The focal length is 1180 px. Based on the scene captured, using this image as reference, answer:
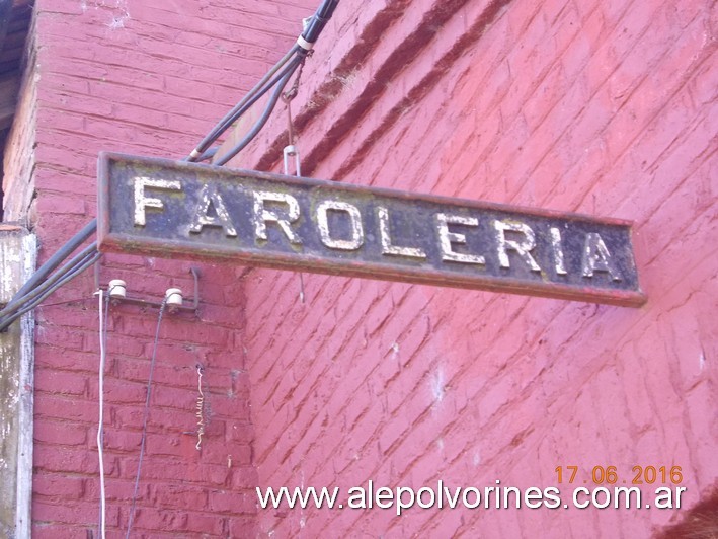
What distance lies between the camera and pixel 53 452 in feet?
14.2

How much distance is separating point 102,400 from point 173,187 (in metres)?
2.06

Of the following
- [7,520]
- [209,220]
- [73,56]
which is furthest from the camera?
[73,56]

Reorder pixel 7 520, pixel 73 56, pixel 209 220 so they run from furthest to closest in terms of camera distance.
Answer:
pixel 73 56
pixel 7 520
pixel 209 220

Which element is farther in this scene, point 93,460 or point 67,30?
point 67,30

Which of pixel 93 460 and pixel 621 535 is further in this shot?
pixel 93 460

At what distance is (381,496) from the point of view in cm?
394

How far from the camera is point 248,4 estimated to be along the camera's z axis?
5946mm

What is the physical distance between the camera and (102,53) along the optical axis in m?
5.40

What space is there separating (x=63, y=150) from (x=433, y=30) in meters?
1.80

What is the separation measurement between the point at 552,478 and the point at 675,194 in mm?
840

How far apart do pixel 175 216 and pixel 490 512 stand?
4.46 ft

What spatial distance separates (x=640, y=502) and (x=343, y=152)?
84.1 inches

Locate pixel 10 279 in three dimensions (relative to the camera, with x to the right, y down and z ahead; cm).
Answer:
(-137, 4, 464)

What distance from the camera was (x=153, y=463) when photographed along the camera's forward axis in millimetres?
4524

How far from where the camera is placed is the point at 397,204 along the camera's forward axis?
9.31 ft

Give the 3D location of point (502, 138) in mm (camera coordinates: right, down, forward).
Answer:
(452, -412, 3713)

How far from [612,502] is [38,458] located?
7.38 feet

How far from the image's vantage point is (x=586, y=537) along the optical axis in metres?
3.03

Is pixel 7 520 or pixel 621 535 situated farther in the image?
pixel 7 520

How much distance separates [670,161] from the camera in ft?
9.78

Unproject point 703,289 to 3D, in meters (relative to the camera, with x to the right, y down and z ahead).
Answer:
(0.82, 0.05, 2.80)

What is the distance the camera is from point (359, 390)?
420 cm
